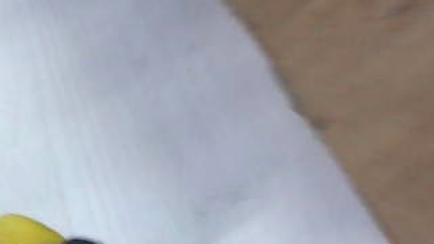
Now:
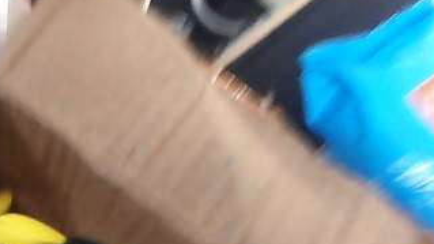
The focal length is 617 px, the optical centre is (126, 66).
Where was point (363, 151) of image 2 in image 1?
out of view
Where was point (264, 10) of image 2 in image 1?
out of view
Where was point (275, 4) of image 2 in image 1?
out of view
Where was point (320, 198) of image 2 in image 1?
out of view
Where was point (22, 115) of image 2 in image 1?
out of view
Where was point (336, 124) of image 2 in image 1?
out of view
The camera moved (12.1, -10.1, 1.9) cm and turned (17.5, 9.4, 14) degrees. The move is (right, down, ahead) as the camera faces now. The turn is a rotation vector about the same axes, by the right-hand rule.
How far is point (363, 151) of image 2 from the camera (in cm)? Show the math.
Same point in image 1: out of view, so can't triangulate
Estimated depth ≈ 23.3 cm
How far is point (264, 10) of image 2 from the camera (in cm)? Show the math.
Same point in image 1: out of view, so can't triangulate
Estimated depth ≈ 44.6 cm
